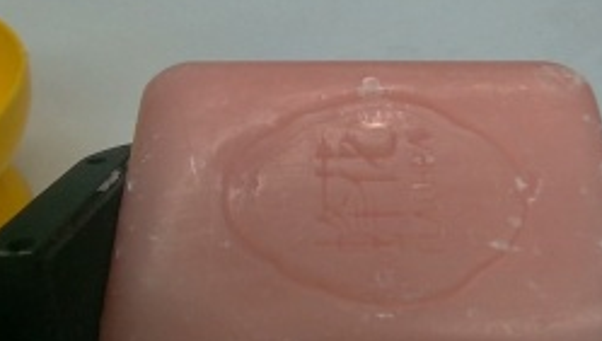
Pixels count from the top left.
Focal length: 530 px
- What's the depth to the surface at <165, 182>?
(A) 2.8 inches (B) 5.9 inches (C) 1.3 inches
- (A)
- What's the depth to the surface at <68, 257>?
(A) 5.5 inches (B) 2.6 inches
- (B)
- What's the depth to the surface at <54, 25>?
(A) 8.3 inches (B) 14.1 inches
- (A)
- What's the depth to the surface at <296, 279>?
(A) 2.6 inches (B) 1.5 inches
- (A)
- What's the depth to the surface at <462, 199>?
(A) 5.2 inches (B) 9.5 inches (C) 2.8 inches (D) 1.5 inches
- (C)
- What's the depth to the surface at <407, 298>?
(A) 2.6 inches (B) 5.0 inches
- (A)
